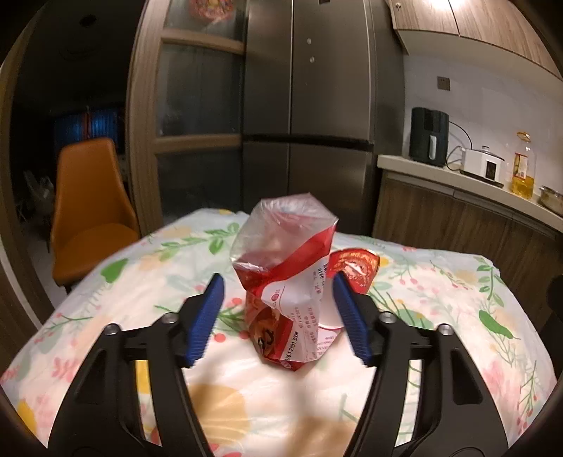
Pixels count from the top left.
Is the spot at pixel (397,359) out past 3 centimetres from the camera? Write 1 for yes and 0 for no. 1
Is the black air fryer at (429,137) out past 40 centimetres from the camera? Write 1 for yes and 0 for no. 1
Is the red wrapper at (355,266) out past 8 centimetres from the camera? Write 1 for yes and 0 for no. 1
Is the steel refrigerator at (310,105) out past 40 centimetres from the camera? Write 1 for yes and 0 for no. 1
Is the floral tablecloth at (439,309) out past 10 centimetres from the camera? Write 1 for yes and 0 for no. 1
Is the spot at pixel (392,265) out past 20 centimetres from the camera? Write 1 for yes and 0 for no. 1
